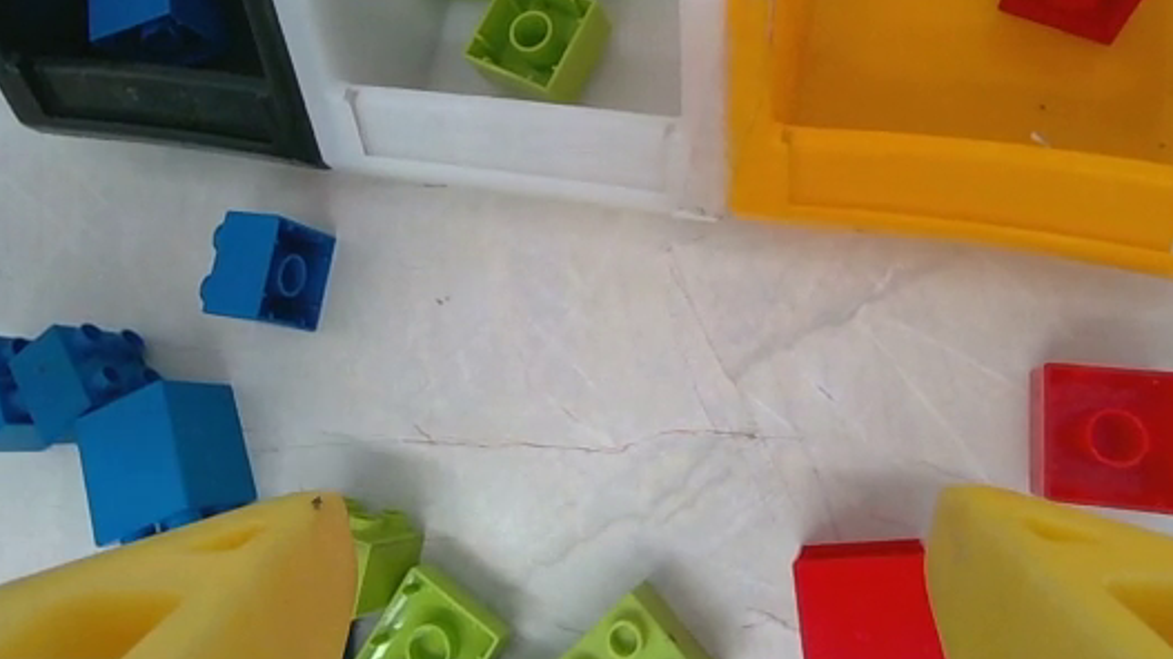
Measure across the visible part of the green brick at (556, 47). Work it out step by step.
Real size ≈ 3.6 cm
Edges: (489, 13), (594, 66)
Apparent size = √((594 - 489)² + (66 - 13)²) = 118 px
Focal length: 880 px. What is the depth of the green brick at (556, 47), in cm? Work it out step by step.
Depth = focal length × real size / apparent size = 880 × 3.6 / 118 = 26.8 cm
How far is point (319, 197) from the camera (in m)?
0.294
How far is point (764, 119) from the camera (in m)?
0.207
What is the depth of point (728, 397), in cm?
24.5
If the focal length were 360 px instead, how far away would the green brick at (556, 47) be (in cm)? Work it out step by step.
Depth = focal length × real size / apparent size = 360 × 3.6 / 118 = 11.0 cm
